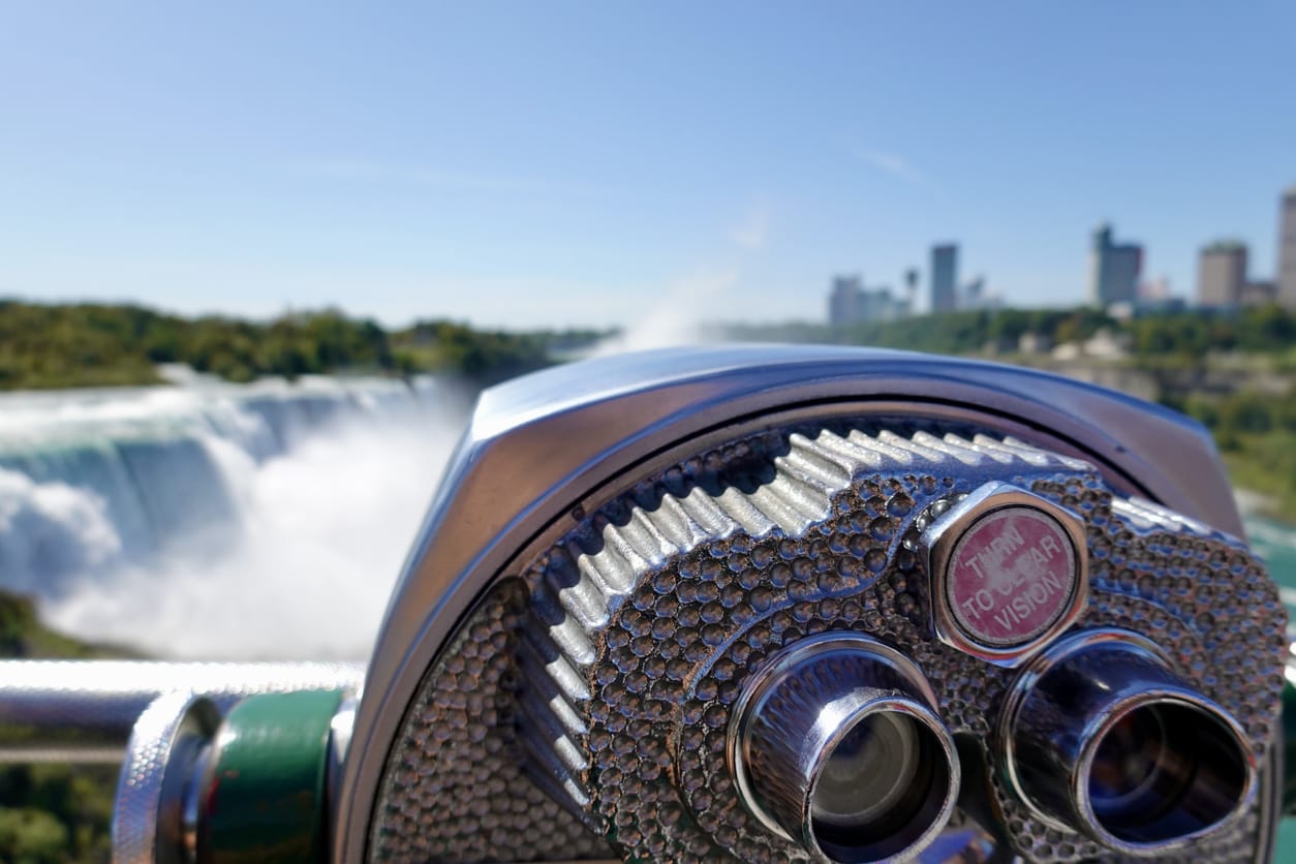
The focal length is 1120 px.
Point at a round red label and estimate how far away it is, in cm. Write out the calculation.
Position in the image: (1010, 577)
Endpoints: (973, 638), (1047, 516)
Apparent size = √((1047 − 973)² + (638 − 516)²) = 143 px
Physical size ≈ 3.1 cm
Depth = focal length × physical size ÷ apparent size = 1120 × 3.1 ÷ 143 = 24.3 cm
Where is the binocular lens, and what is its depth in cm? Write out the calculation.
Position in the image: (1165, 773)
Endpoints: (1088, 798), (1240, 749)
Apparent size = √((1240 − 1088)² + (798 − 749)²) = 160 px
Physical size ≈ 3.7 cm
Depth = focal length × physical size ÷ apparent size = 1120 × 3.7 ÷ 160 = 25.9 cm
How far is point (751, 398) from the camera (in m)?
0.271
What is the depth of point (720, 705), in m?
0.233
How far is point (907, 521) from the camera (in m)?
0.242
